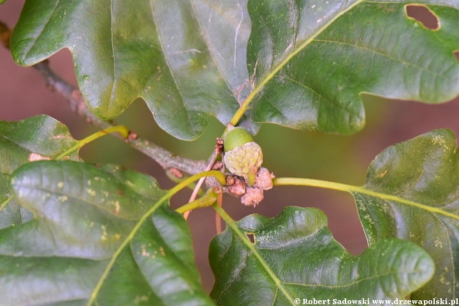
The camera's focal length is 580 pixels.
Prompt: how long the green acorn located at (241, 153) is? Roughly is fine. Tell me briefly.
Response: Best guess, 2 cm.

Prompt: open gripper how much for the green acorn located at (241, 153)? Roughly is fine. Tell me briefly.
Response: About 1 cm.

